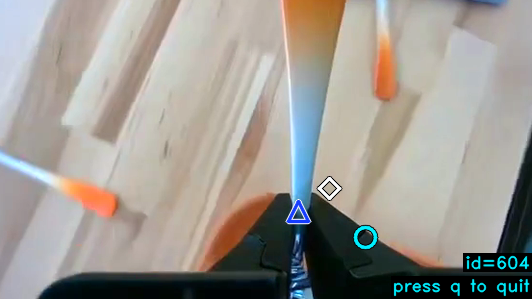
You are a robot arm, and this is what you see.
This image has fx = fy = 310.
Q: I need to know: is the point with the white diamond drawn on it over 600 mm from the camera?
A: Nope.
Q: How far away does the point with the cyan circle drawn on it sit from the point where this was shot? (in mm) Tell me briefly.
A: 71 mm.
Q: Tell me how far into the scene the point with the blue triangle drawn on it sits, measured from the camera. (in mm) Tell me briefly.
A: Depth: 90 mm.
